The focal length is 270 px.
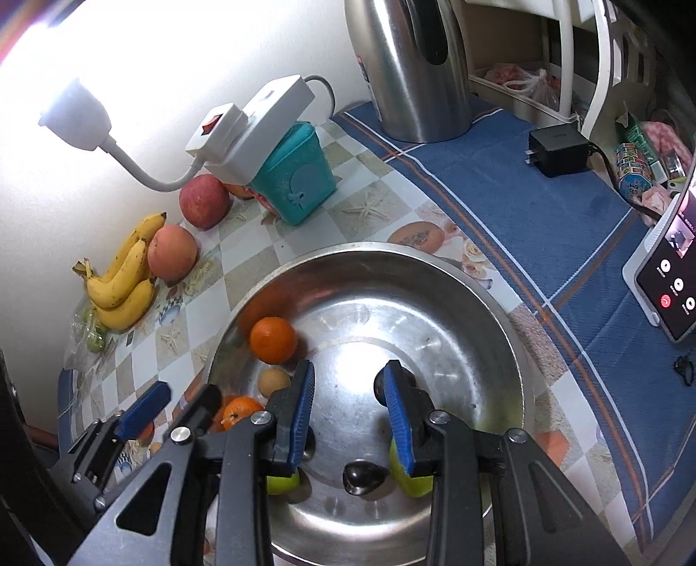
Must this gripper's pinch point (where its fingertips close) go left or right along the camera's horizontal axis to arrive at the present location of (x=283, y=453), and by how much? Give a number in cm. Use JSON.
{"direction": "left", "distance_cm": 2.0}

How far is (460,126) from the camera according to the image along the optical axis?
250 mm

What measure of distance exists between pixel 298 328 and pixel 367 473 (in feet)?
0.41

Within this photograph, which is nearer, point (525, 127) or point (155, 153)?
point (525, 127)

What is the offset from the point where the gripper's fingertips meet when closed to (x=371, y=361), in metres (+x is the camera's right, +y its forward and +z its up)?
(0.017, 0.059, -0.008)

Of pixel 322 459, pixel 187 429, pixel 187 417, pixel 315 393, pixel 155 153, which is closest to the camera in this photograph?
pixel 187 429

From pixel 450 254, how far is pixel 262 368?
0.590 feet

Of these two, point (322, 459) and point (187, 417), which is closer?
point (187, 417)

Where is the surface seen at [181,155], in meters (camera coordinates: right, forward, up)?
(-0.253, 0.307, 0.221)

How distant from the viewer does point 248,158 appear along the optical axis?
0.18m

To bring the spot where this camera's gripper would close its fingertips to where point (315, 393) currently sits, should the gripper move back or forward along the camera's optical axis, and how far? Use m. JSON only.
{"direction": "forward", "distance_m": 0.063}

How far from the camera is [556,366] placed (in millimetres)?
138

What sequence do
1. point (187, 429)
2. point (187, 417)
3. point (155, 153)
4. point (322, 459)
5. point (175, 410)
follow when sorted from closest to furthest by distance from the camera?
point (187, 429)
point (187, 417)
point (322, 459)
point (175, 410)
point (155, 153)

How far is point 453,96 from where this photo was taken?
21.8cm

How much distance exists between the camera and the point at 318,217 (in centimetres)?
26.7

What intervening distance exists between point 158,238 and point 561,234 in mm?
437

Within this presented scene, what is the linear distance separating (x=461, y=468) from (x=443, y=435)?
0.01m

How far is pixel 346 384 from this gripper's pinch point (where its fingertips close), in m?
0.06

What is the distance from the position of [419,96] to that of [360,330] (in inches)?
10.10

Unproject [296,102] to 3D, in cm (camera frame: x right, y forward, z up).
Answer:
(-4.4, 18.6, 17.4)

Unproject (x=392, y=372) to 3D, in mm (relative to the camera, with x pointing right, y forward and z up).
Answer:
(20, 110, -31)

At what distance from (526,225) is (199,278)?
35.6cm

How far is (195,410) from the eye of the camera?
124 millimetres

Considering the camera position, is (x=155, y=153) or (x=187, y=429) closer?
(x=187, y=429)

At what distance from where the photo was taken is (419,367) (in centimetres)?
17.6

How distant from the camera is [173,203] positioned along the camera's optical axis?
35.2cm

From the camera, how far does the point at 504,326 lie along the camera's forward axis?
5.33 inches
